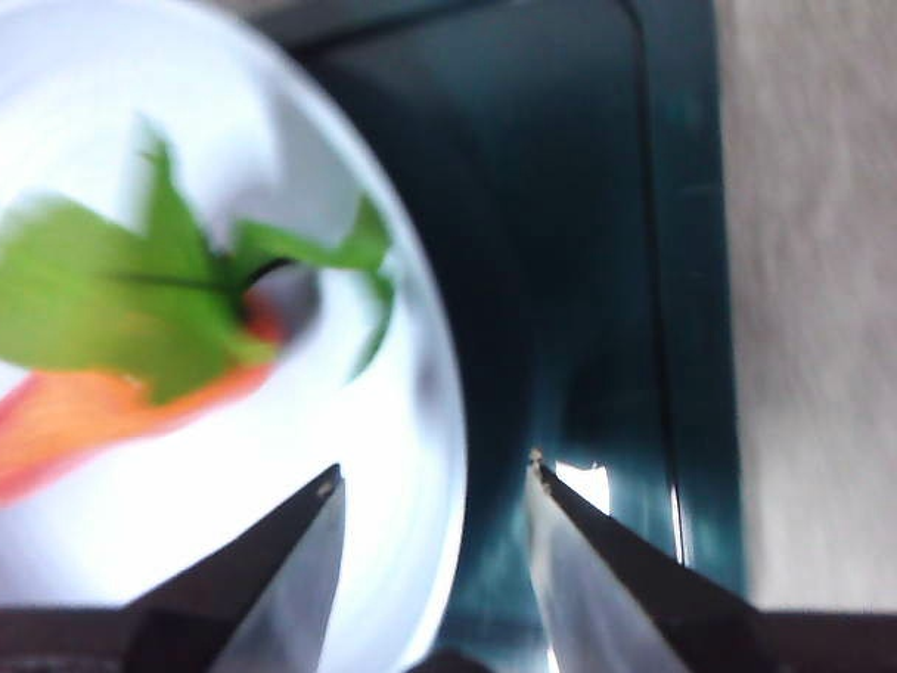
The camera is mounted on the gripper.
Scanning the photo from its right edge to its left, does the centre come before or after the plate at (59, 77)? before
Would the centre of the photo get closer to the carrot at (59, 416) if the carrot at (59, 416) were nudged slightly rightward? yes
